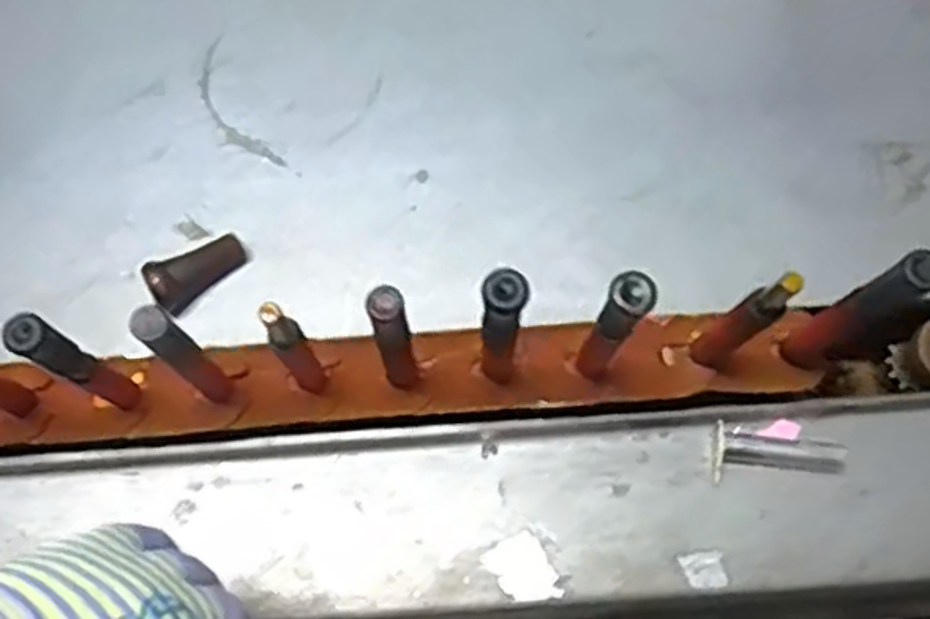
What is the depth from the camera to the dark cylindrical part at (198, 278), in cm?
54.4
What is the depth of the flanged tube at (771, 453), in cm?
50.7
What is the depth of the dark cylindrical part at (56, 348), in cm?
40.2
